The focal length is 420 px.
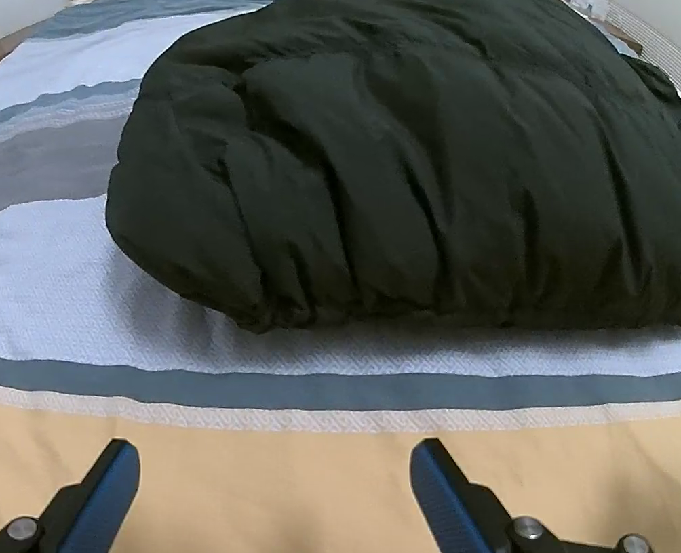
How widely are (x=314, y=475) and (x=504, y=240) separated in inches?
6.14

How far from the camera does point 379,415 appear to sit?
23.0 cm

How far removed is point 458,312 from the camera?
8.42 inches

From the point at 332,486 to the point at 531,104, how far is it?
0.231 meters

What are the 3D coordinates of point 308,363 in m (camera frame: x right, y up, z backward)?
(-0.019, -0.052, -0.247)

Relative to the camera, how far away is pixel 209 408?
0.738ft

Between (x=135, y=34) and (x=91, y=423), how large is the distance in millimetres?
719

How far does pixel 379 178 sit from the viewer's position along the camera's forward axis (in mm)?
182

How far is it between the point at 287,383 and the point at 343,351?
40mm

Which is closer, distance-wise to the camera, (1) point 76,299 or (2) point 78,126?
(1) point 76,299

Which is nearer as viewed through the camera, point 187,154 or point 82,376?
point 187,154

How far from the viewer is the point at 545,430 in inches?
9.05

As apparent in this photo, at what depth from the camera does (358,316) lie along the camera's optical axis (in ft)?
0.706

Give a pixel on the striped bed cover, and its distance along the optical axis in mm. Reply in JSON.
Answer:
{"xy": [9, 253], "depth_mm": 291}

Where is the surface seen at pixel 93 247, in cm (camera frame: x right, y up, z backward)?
(-19.9, 2.9, -29.7)

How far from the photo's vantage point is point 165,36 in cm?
59.7

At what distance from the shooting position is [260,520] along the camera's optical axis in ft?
0.619

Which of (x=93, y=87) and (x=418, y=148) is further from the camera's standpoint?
(x=93, y=87)
